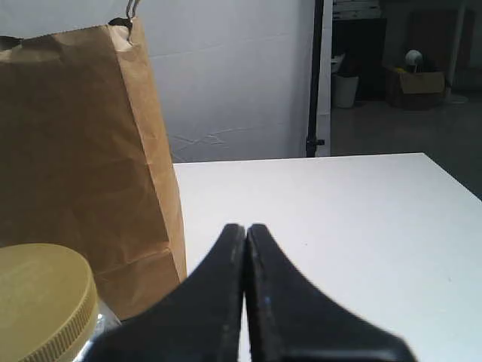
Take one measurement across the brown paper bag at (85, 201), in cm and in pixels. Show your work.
Physical span ≈ 21.9 cm
Opposite edges: (59, 33), (101, 296)
Span in the image = √((101 - 59)² + (296 - 33)²) = 266 px
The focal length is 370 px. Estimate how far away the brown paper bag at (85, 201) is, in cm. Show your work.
Depth = focal length · physical span / span in the image = 370 · 21.9 / 266 = 30.5 cm
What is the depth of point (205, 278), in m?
0.08
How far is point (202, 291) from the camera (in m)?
0.07
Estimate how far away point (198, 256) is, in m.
0.44
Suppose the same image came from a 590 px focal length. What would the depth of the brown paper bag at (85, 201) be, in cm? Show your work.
Depth = focal length · physical span / span in the image = 590 · 21.9 / 266 = 48.6 cm
